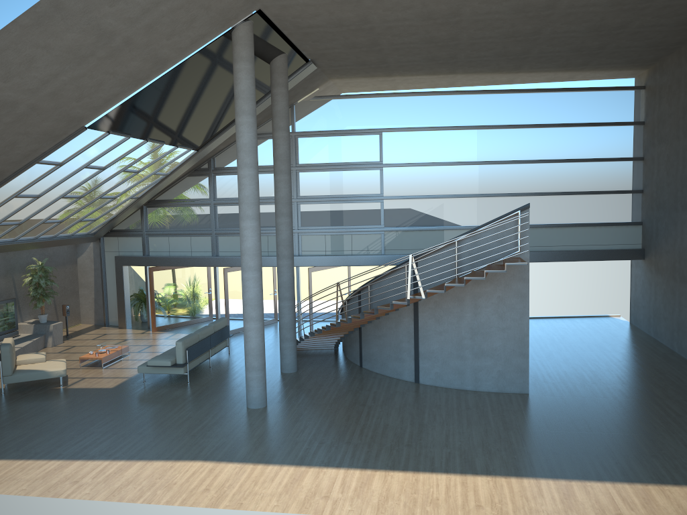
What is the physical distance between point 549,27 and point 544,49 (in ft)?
5.90

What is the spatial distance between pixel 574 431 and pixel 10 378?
35.5ft

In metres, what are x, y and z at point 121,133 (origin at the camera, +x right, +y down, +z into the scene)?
(-4.49, -2.51, 12.06)

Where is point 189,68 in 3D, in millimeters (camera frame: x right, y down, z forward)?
(-2825, -3465, 10917)

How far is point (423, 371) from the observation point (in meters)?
12.1

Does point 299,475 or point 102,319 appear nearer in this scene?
point 299,475

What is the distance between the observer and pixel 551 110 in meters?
16.3

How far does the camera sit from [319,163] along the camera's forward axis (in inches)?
658

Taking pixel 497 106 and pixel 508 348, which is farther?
pixel 497 106

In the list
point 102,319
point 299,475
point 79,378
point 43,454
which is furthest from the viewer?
point 102,319

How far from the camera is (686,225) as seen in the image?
44.3ft

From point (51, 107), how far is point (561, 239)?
13.0 metres

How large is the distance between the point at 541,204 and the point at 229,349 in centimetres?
933

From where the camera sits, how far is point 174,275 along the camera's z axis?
18.5 metres

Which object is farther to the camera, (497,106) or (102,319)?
(102,319)

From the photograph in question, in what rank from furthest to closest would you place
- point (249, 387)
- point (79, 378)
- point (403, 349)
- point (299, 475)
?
point (79, 378) → point (403, 349) → point (249, 387) → point (299, 475)

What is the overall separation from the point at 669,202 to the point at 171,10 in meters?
12.2

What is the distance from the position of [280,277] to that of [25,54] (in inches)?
261

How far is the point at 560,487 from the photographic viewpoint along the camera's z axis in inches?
302

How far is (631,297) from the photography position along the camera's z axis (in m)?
17.6

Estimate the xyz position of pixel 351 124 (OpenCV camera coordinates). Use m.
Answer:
(0.23, -3.70, 16.53)

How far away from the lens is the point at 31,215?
45.3 ft

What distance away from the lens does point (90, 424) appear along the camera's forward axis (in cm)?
1032
